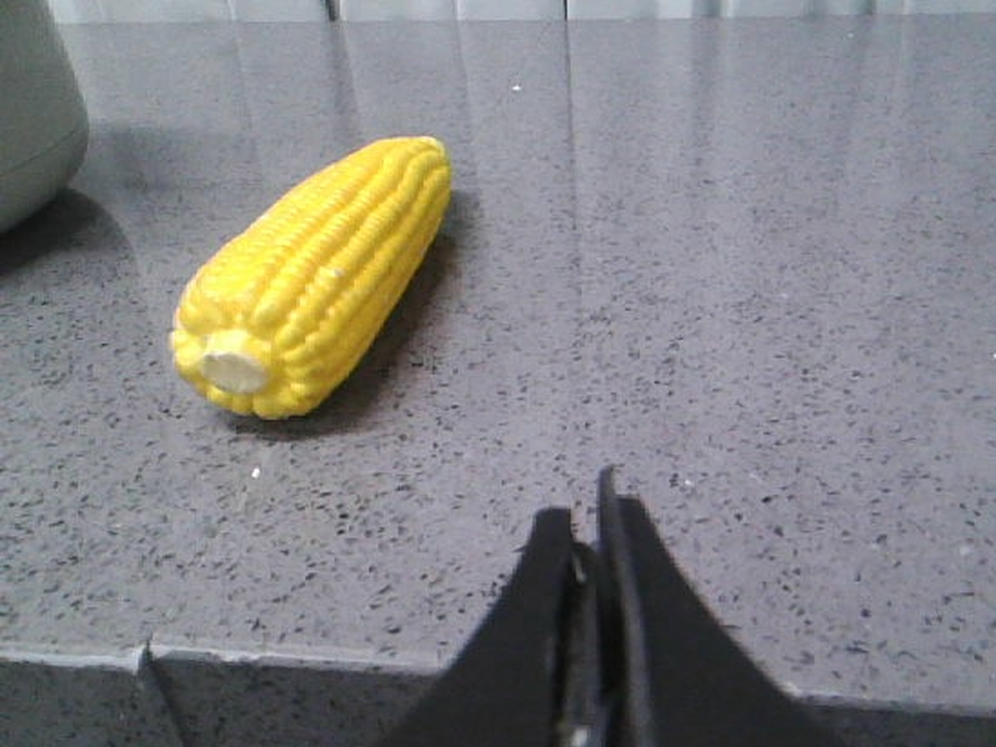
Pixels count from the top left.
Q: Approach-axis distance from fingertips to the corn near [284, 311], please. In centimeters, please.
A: Close to 12.8 cm.
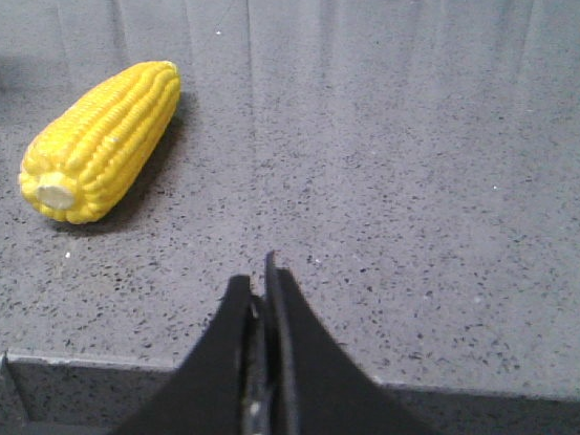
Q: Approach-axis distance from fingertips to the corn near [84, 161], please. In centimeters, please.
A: Close to 12.8 cm.
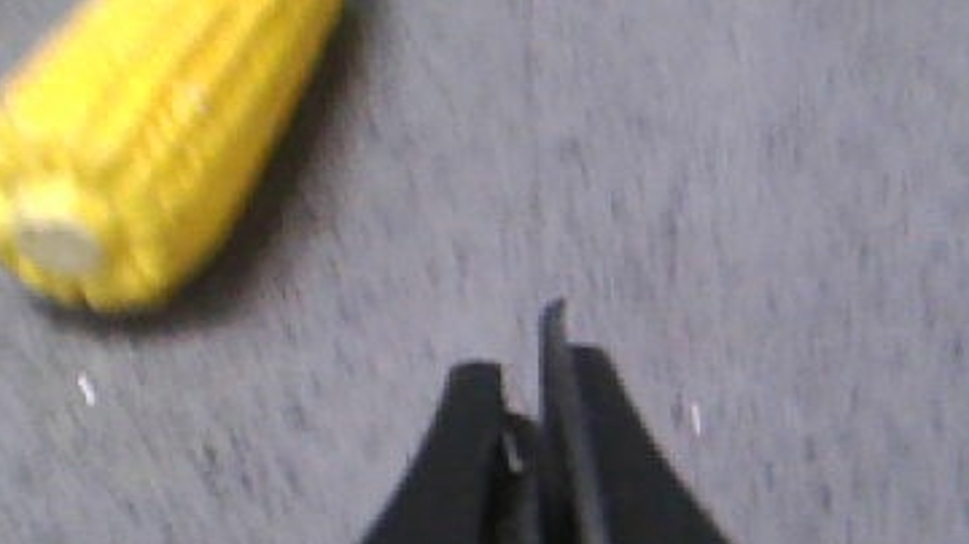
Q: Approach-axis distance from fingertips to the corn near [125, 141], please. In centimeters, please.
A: Close to 13.3 cm.
